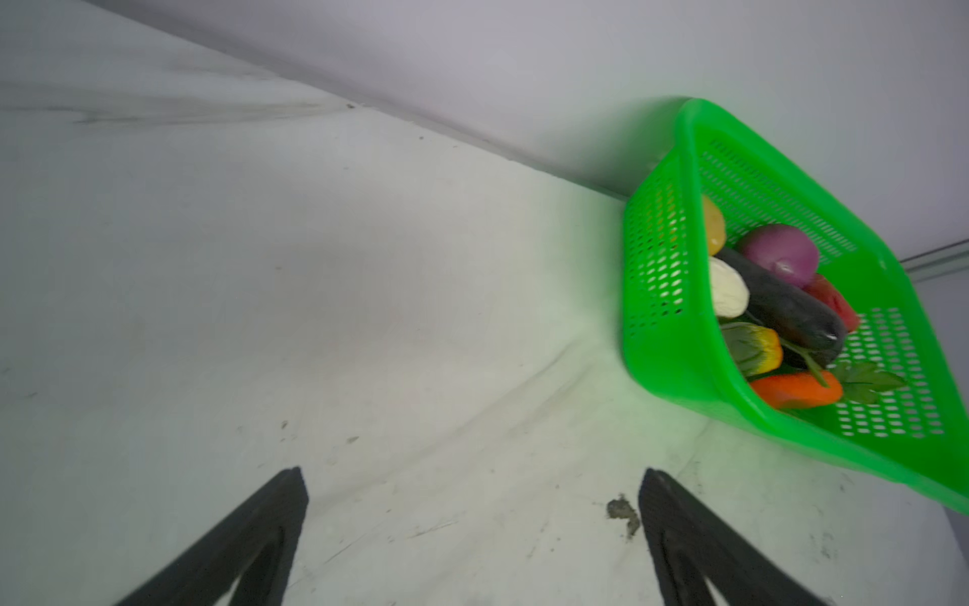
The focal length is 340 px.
To lose sight of the green basket seen at (768, 194) as quickly as possible by panning, which way should the camera go, right or left?
Left.
Is the horizontal gap from the carrot seen at (795, 390) to the right edge bigger than half the image width?
No.
Does the part of the green basket seen at (768, 194) fall inside the right half of the frame?
Yes.
